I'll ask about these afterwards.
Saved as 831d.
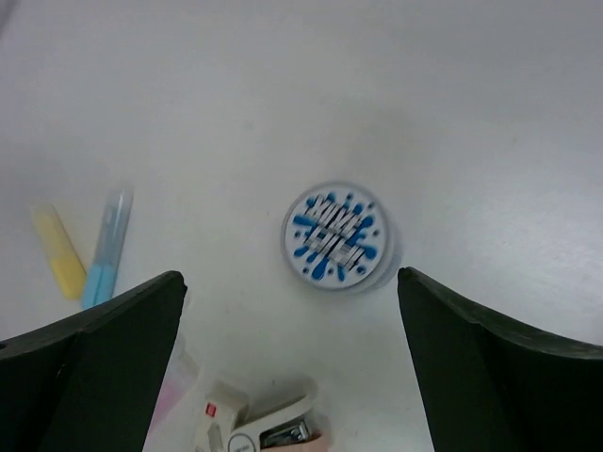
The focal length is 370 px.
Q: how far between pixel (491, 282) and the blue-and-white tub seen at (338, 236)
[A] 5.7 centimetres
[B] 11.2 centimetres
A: [B] 11.2 centimetres
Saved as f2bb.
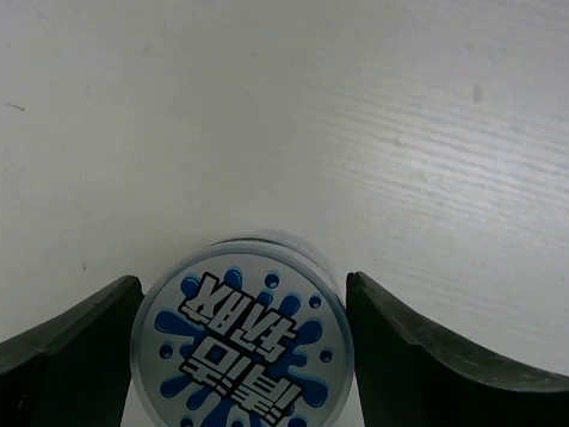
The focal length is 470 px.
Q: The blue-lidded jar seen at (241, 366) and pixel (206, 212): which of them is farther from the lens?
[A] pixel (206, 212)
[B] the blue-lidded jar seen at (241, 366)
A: [A] pixel (206, 212)
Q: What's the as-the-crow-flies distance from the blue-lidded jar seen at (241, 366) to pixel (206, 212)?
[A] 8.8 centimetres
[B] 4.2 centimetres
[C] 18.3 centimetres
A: [A] 8.8 centimetres
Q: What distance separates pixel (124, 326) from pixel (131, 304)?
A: 0.8 centimetres.
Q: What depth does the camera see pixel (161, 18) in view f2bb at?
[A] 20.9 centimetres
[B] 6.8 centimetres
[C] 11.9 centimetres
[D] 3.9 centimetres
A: [A] 20.9 centimetres
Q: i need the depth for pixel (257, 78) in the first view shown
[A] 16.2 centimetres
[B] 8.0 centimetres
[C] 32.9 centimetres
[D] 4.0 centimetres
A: [C] 32.9 centimetres
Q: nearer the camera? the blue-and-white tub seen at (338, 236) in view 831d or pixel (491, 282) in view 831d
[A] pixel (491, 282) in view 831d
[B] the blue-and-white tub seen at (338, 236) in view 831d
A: [B] the blue-and-white tub seen at (338, 236) in view 831d
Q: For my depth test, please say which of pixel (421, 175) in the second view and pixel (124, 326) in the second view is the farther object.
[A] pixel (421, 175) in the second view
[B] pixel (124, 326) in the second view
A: [A] pixel (421, 175) in the second view
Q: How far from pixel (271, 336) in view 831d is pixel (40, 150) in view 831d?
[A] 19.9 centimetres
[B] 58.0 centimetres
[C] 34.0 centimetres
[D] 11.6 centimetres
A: [C] 34.0 centimetres
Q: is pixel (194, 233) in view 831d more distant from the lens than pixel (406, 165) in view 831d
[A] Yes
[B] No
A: [A] Yes
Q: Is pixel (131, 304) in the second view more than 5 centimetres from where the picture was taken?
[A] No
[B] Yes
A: [B] Yes
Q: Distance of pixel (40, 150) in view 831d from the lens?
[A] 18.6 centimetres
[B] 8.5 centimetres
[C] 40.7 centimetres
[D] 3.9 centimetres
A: [C] 40.7 centimetres
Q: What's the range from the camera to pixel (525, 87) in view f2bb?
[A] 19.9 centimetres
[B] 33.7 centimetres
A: [A] 19.9 centimetres
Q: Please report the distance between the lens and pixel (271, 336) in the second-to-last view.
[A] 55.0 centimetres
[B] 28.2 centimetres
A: [B] 28.2 centimetres
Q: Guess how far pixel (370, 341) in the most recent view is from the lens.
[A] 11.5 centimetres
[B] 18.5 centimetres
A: [A] 11.5 centimetres
